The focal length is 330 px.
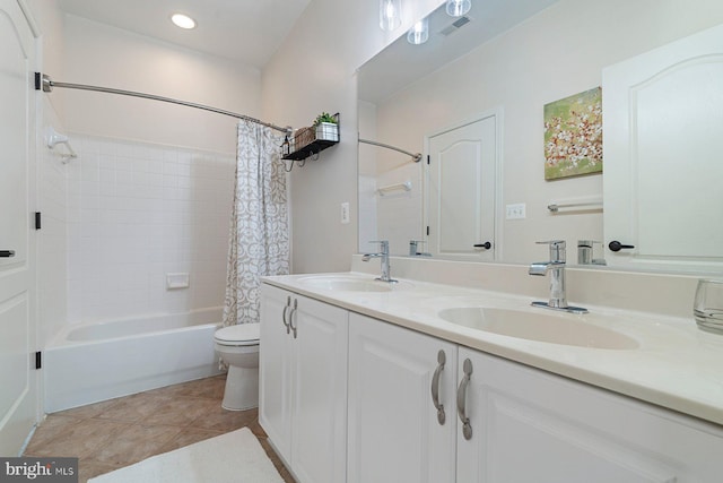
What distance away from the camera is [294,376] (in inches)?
50.4

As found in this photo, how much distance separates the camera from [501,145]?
119 cm

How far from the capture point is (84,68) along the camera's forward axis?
2494 millimetres

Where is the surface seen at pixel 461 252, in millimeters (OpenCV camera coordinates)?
(408, 46, 1332)

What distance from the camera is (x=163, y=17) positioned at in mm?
2479

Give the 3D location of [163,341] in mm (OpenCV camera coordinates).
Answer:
(-1342, 673, 2207)

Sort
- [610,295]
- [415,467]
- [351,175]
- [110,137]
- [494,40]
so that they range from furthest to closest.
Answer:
[110,137], [351,175], [494,40], [610,295], [415,467]

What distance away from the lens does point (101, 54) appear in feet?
8.37

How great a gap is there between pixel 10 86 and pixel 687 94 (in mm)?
2371

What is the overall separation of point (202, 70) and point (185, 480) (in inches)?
122

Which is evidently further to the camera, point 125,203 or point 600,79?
point 125,203

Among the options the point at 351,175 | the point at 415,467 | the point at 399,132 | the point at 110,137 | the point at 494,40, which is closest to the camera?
the point at 415,467

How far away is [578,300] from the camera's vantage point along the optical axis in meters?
0.94

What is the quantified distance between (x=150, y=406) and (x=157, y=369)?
285 millimetres

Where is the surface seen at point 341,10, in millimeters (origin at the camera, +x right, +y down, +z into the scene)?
(-121, -1415, 2002)

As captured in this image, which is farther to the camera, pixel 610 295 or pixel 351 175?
pixel 351 175

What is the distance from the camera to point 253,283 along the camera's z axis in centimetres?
232

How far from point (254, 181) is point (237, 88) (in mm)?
1358

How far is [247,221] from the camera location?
2.33m

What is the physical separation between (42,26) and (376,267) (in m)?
2.30

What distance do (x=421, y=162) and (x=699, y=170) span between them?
94cm

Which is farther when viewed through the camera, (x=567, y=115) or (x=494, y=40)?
(x=494, y=40)

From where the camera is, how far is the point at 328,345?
107 centimetres
